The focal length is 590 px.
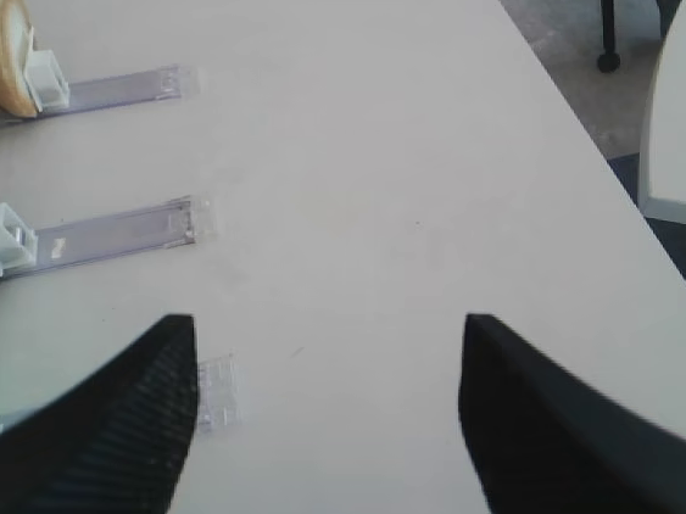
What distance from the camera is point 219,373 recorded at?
33.5cm

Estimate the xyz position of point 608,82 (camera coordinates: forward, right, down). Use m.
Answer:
(1.649, 0.731, -0.483)

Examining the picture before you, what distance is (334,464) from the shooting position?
1.003ft

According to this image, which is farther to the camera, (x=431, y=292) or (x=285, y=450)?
(x=431, y=292)

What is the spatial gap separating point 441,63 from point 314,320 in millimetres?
256

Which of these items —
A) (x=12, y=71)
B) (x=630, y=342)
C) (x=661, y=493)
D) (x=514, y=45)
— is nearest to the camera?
(x=661, y=493)

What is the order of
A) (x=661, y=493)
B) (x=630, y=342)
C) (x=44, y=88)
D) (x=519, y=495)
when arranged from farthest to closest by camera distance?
(x=44, y=88), (x=630, y=342), (x=519, y=495), (x=661, y=493)

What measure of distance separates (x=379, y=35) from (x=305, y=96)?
99mm

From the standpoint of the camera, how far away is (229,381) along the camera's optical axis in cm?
33.2

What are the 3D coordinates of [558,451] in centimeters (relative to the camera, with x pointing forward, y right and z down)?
(7.9, 2.8, 2.5)

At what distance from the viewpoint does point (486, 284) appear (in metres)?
0.364

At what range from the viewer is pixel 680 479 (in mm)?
66

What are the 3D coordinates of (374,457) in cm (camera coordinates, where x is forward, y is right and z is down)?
(30.7, 1.6, 10.1)

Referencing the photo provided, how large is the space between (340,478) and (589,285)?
18.5 centimetres

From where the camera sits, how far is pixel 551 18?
182.6cm

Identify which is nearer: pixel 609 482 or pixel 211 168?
pixel 609 482

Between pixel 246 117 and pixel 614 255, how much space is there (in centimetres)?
27.6

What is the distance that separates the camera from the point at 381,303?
0.358 meters

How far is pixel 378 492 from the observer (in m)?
0.297

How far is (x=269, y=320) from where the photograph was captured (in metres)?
0.353

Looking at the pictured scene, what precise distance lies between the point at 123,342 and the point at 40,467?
29.7 centimetres

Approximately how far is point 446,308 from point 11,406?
249 mm

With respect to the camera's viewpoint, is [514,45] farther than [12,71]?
Yes
